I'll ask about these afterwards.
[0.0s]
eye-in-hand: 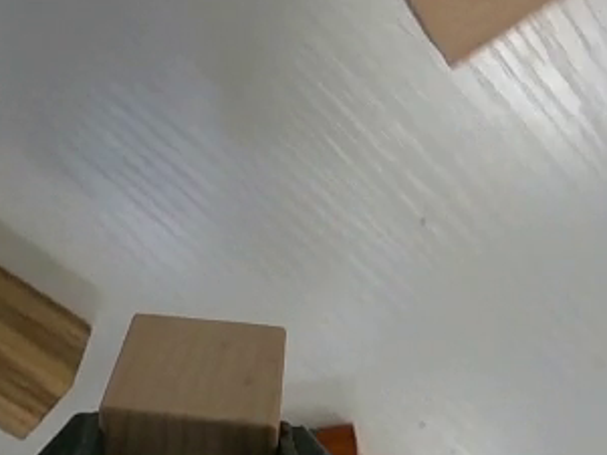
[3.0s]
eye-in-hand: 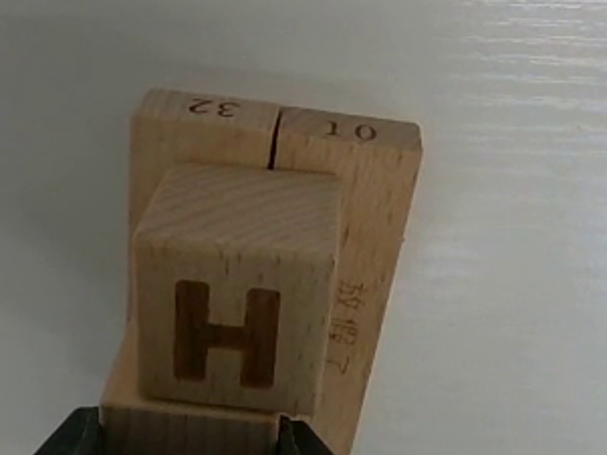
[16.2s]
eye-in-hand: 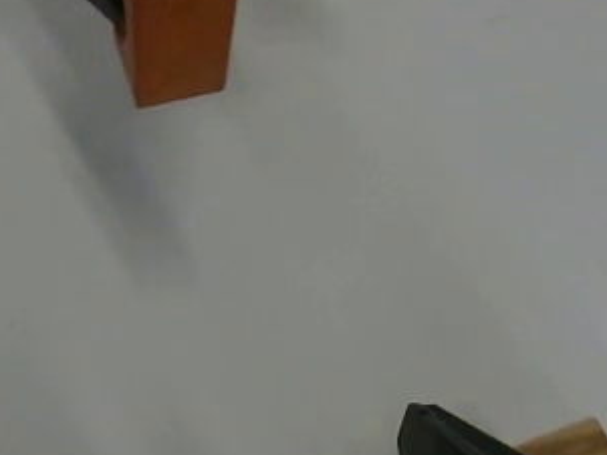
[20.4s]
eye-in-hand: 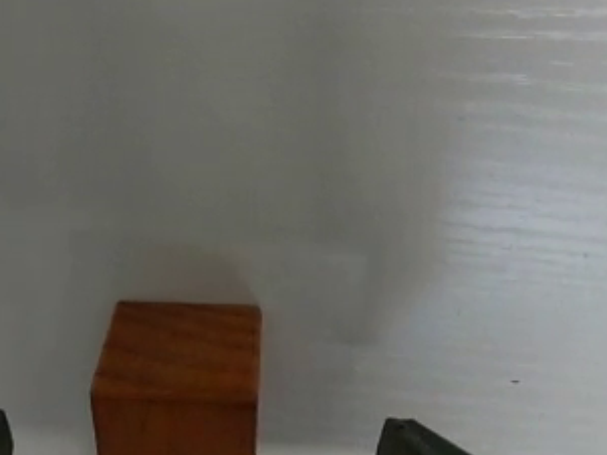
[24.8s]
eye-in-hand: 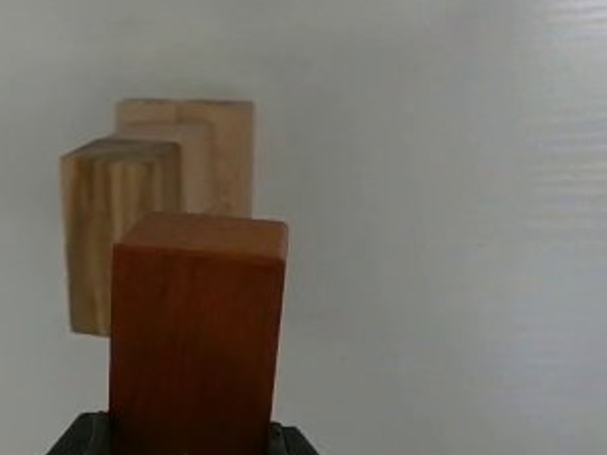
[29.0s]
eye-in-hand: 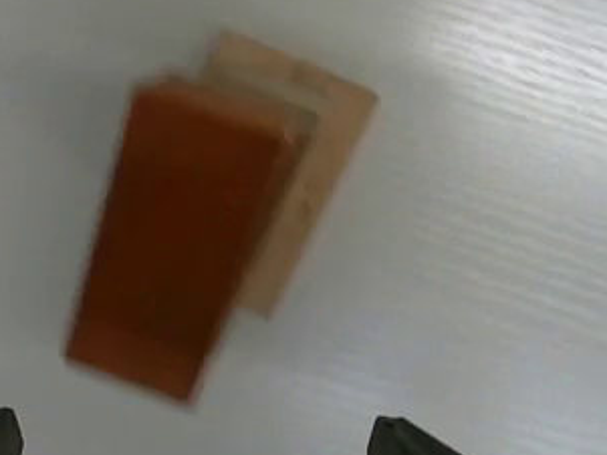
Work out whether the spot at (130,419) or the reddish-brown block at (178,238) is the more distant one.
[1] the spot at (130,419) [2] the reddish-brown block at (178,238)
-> [1]
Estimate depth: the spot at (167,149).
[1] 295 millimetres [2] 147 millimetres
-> [2]
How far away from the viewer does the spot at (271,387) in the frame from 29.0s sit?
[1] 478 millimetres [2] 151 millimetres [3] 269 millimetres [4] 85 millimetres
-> [3]
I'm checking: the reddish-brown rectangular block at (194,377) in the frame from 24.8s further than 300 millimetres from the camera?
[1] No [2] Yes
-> [1]
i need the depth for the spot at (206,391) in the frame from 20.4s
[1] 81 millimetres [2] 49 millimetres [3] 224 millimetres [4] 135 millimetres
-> [4]
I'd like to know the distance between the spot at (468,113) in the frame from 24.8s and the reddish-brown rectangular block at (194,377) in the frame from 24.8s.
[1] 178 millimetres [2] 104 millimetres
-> [1]
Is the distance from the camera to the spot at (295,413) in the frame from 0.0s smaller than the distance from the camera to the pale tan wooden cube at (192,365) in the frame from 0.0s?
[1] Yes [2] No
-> [2]
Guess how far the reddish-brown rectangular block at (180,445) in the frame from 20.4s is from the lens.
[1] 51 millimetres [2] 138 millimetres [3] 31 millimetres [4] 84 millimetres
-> [2]
